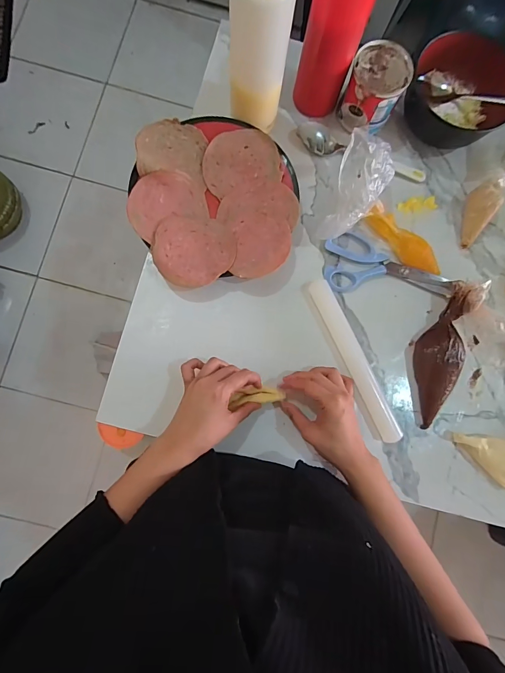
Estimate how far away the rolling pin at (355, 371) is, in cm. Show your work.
Opposite edges: (314, 280), (394, 442)
True size ≈ 23.9 cm
Size in the image = √((394 - 314)² + (442 - 280)²) = 181 px
Focal length ≈ 350 px
Distance = focal length × true size / size in the image = 350 × 23.9 / 181 = 46.2 cm
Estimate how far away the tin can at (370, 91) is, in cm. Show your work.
Opposite edges: (396, 43), (346, 130)
True size ≈ 13.3 cm
Size in the image = √((396 - 346)² + (130 - 43)²) = 100 px
Distance = focal length × true size / size in the image = 350 × 13.3 / 100 = 46.5 cm
